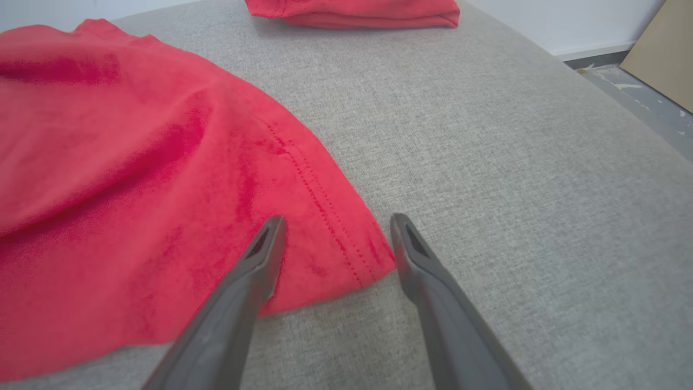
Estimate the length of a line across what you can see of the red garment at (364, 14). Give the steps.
Physical size ≈ 16.3 cm
Opposite edges: (252, 14), (459, 14)
Apparent size = 459 − 252 = 207 px
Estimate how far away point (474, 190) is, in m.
0.12
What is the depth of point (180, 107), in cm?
13.3
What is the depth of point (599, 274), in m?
0.11
